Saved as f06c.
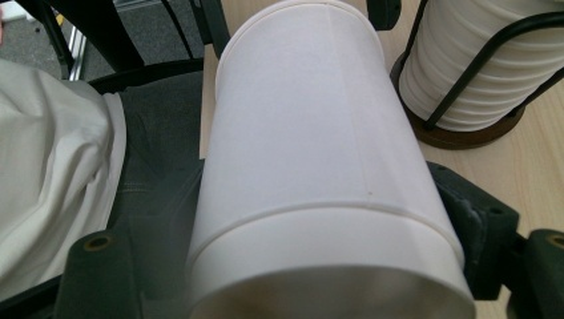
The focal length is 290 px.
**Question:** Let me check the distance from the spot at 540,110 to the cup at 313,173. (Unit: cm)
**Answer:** 27.7 centimetres

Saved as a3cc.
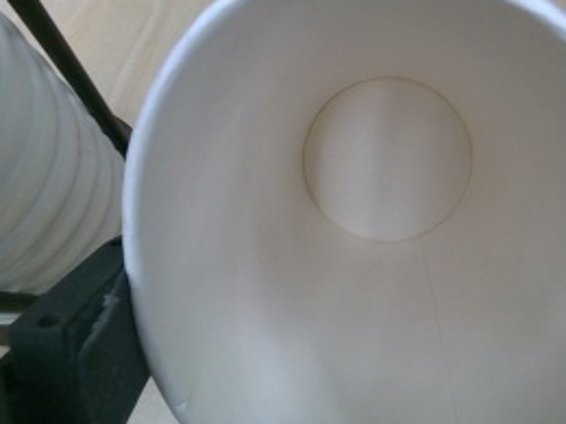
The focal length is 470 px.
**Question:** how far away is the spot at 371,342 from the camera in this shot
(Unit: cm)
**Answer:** 10.8 centimetres

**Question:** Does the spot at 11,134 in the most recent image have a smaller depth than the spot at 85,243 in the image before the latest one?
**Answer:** no

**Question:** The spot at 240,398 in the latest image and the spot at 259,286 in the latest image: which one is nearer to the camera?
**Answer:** the spot at 240,398 in the latest image

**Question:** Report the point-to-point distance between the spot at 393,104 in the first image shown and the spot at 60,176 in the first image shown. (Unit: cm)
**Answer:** 31.9 centimetres

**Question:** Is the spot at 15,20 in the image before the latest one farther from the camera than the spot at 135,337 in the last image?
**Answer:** yes

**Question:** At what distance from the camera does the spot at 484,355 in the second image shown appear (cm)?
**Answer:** 9.4 centimetres

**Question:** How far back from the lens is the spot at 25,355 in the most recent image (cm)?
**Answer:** 6.0 centimetres

